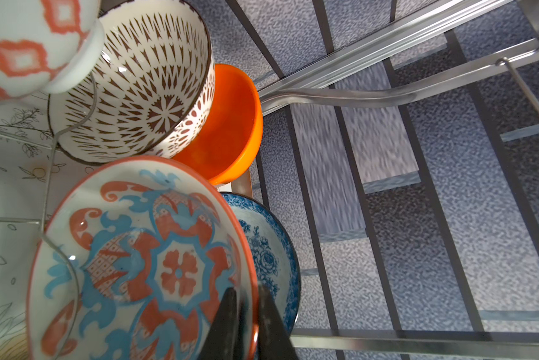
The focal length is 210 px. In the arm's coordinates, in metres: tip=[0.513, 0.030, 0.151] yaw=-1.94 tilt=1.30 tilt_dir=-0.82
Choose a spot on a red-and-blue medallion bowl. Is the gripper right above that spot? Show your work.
Red-and-blue medallion bowl: pixel (140, 264)
Spot straight below the gripper: (147, 304)
Gap right in the picture ~ -0.010 m
Gap up in the picture ~ 0.020 m
Picture right, in the arm's axes = (cos(yaw), sin(yaw)) = (cos(-1.94), sin(-1.94)) = (-0.361, -0.933)
Picture up, in the arm's axes = (-sin(yaw), cos(yaw)) = (0.933, -0.361)
Move = gap right * picture right + gap up * picture up = -0.010 * (-0.361, -0.933) + 0.020 * (0.933, -0.361) = (0.022, 0.002) m
Goal = tip + move = (0.513, 0.030) + (0.022, 0.002) = (0.535, 0.032) m
Distance to move = sqrt(0.022**2 + 0.002**2) = 0.022 m
Lined up (within 0.02 m)? 0.022 >= 0.02, so no
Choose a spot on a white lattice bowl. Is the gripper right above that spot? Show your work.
White lattice bowl: pixel (1, 39)
Spot straight below the gripper: (147, 304)
Gap right in the picture ~ -0.103 m
Gap up in the picture ~ 0.057 m
Picture right, in the arm's axes = (cos(yaw), sin(yaw)) = (cos(-1.94), sin(-1.94)) = (-0.361, -0.933)
Picture up, in the arm's axes = (-sin(yaw), cos(yaw)) = (0.933, -0.361)
Move = gap right * picture right + gap up * picture up = -0.103 * (-0.361, -0.933) + 0.057 * (0.933, -0.361) = (0.090, 0.076) m
Goal = tip + move = (0.513, 0.030) + (0.090, 0.076) = (0.603, 0.106) m
Distance to move = sqrt(0.090**2 + 0.076**2) = 0.118 m
Lined up (within 0.02 m)? 0.118 >= 0.02, so no
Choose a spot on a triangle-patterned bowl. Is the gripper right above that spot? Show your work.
Triangle-patterned bowl: pixel (148, 82)
Spot straight below the gripper: (147, 304)
Gap right in the picture ~ -0.044 m
Gap up in the picture ~ 0.147 m
Picture right, in the arm's axes = (cos(yaw), sin(yaw)) = (cos(-1.94), sin(-1.94)) = (-0.361, -0.933)
Picture up, in the arm's axes = (-sin(yaw), cos(yaw)) = (0.933, -0.361)
Move = gap right * picture right + gap up * picture up = -0.044 * (-0.361, -0.933) + 0.147 * (0.933, -0.361) = (0.153, -0.012) m
Goal = tip + move = (0.513, 0.030) + (0.153, -0.012) = (0.666, 0.018) m
Distance to move = sqrt(0.153**2 + (-0.012)**2) = 0.153 m
Lined up (within 0.02 m)? 0.153 >= 0.02, so no
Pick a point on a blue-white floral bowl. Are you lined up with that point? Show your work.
Blue-white floral bowl: pixel (269, 255)
Spot straight below the gripper: (147, 304)
Gap right in the picture ~ 0.079 m
Gap up in the picture ~ 0.039 m
Picture right, in the arm's axes = (cos(yaw), sin(yaw)) = (cos(-1.94), sin(-1.94)) = (-0.361, -0.933)
Picture up, in the arm's axes = (-sin(yaw), cos(yaw)) = (0.933, -0.361)
Move = gap right * picture right + gap up * picture up = 0.079 * (-0.361, -0.933) + 0.039 * (0.933, -0.361) = (0.008, -0.088) m
Goal = tip + move = (0.513, 0.030) + (0.008, -0.088) = (0.521, -0.058) m
Distance to move = sqrt(0.008**2 + (-0.088)**2) = 0.088 m
Lined up (within 0.02 m)? 0.088 >= 0.02, so no
